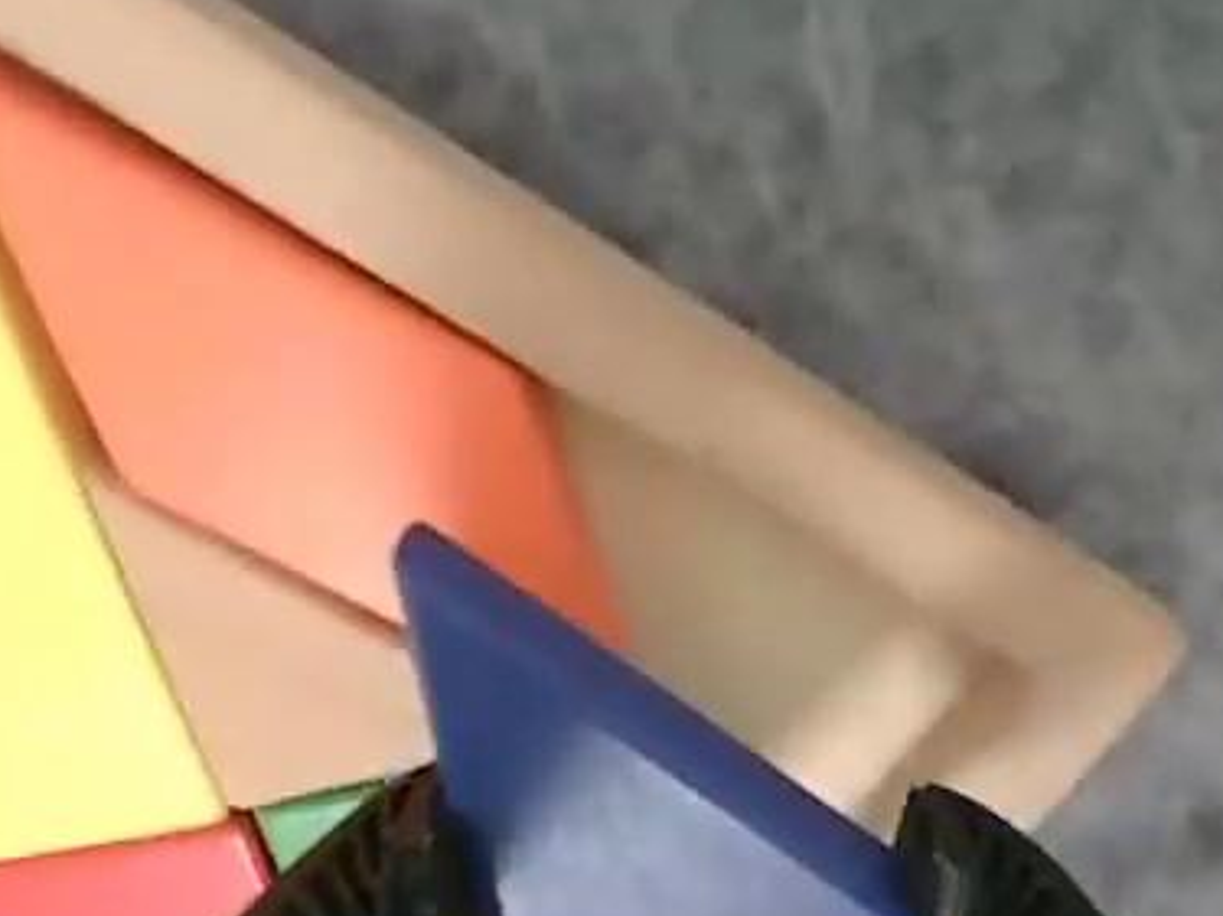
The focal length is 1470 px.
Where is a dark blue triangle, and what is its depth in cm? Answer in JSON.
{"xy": [693, 904], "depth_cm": 11.3}
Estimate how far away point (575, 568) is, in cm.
12.7
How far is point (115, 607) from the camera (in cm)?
12.8
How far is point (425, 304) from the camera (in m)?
0.12
